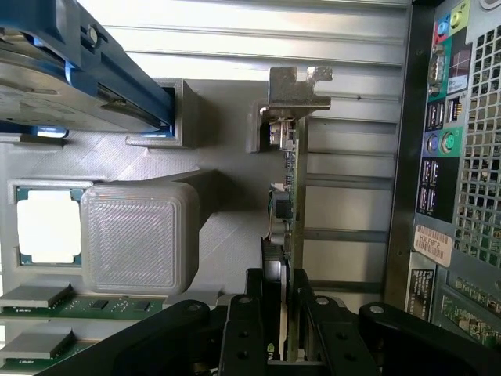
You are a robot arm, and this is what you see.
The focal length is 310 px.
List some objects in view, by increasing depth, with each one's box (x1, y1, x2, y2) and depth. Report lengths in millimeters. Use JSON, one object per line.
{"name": "gray plastic block", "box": [81, 181, 200, 295], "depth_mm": 76}
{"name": "gray plastic block", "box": [0, 283, 72, 308], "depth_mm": 203}
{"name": "green RAM module", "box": [0, 295, 164, 320], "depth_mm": 208}
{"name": "gray plastic block", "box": [0, 327, 74, 359], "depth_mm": 209}

